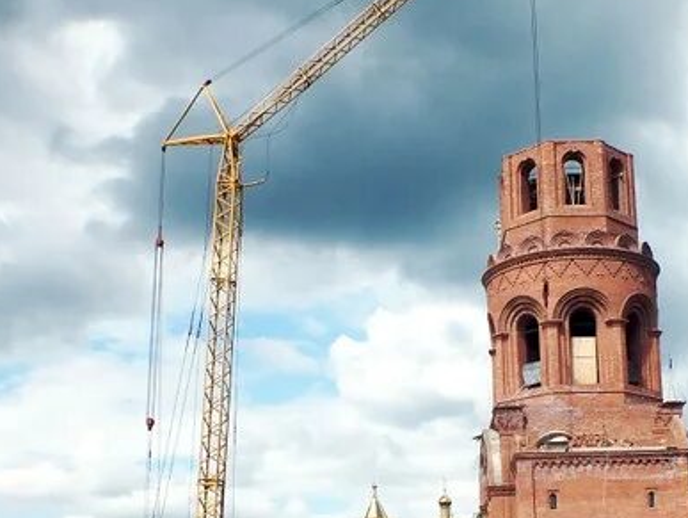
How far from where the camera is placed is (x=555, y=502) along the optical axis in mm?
26718

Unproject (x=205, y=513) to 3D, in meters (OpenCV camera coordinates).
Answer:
(-3.69, 6.80, 30.34)

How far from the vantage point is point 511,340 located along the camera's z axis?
30764 mm

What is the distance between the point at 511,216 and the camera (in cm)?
3155

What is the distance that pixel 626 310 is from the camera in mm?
29857

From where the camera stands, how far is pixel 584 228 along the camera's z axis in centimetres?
3032

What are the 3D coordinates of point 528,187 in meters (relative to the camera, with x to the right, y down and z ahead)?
(5.14, -1.95, 31.63)

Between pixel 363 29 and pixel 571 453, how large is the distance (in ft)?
49.1

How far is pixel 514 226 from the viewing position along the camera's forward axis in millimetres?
31306

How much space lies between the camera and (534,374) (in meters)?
30.7

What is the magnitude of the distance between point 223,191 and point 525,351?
32.4 feet

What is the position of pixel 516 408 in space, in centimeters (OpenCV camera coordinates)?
(455, 393, 2958)

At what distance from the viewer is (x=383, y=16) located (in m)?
35.5

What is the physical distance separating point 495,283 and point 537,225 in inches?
78.3

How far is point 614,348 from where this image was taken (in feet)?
96.6
